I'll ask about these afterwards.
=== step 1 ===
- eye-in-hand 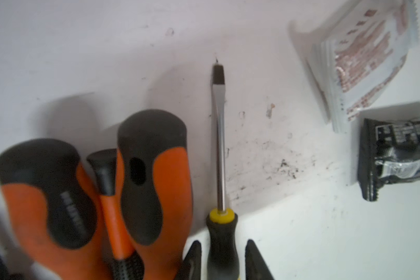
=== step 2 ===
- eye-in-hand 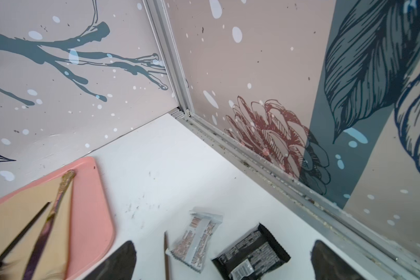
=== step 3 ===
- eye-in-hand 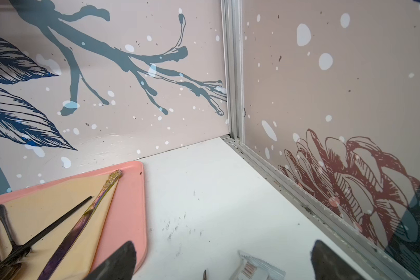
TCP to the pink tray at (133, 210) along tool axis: 160 mm
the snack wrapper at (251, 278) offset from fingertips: 33 mm right, 112 mm down and 48 mm forward
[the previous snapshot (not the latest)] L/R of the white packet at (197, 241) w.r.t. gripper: left
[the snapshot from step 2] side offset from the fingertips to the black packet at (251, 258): 37 mm right
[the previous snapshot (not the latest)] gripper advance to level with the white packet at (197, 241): 102 mm
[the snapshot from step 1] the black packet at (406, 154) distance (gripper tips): 132 mm
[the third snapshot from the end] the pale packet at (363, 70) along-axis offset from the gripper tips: 36 mm
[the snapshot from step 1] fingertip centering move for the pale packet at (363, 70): 73 mm right and 81 mm up
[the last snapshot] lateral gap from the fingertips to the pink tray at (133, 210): 151 mm left
